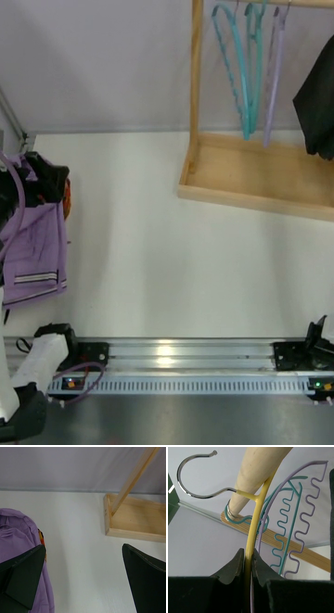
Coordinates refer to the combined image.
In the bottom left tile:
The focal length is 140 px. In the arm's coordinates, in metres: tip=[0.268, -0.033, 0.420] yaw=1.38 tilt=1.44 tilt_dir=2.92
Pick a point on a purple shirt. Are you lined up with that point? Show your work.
Purple shirt: at (0, 536)
Spot straight below the gripper: (60, 594)
Offset right in the image ≈ -0.161 m
Offset up in the image ≈ 0.089 m
Image right, in the arm's axes = (cos(yaw), sin(yaw)) = (cos(1.38), sin(1.38)) = (0.190, 0.982)
Image up, in the arm's axes = (-sin(yaw), cos(yaw)) = (-0.982, 0.190)
Move = offset right × image right + offset up × image up = -0.161 × (0.190, 0.982) + 0.089 × (-0.982, 0.190) = (-0.118, -0.141) m
New position = tip + move = (0.268, -0.033) + (-0.118, -0.141) = (0.150, -0.174) m
Length of the move = √((-0.118)² + (-0.141)²) = 0.184 m
Lined up (within 0.02 m)? 0.184 ≥ 0.02, so no
